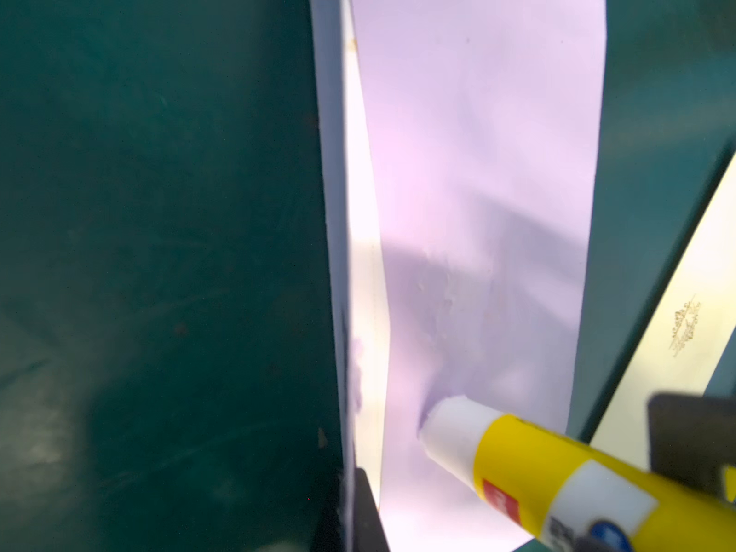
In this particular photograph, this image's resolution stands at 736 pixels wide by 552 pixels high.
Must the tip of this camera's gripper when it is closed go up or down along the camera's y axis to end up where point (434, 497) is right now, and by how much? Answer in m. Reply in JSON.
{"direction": "down", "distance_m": 0.018}

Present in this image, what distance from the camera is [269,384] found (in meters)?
0.078

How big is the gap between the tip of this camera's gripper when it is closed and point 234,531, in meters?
0.035

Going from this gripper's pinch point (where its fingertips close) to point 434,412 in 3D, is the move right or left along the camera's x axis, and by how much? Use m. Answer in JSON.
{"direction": "right", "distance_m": 0.027}

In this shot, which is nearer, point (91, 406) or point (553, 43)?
point (91, 406)

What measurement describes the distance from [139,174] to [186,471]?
64mm

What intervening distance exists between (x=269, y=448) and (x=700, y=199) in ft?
0.806

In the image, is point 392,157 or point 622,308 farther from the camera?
point 622,308

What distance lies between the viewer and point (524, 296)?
0.121 m

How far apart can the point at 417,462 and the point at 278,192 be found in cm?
9.1

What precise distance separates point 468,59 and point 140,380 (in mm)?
118

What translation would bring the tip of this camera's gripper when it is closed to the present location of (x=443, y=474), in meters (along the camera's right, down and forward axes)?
(0.032, 0.011, 0.017)

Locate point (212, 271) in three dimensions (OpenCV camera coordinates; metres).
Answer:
(-0.036, -0.001, 0.069)

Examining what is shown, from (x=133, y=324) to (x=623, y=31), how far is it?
0.190 m

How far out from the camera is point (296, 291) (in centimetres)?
7.9

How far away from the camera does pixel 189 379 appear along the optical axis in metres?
0.069

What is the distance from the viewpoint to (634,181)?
0.486 feet

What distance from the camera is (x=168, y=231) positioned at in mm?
64

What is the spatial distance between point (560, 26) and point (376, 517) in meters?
0.152

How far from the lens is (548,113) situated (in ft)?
0.380

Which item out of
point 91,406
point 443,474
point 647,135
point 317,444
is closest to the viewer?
point 91,406

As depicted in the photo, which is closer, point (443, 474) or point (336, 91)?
point (336, 91)

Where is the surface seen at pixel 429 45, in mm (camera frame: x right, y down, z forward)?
(17, -59, 90)

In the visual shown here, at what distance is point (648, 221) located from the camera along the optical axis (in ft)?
0.520

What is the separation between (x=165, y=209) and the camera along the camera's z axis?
0.208 ft

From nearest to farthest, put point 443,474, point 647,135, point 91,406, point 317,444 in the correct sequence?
1. point 91,406
2. point 317,444
3. point 443,474
4. point 647,135

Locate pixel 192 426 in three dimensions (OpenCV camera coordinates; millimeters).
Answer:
(-42, 34, 70)
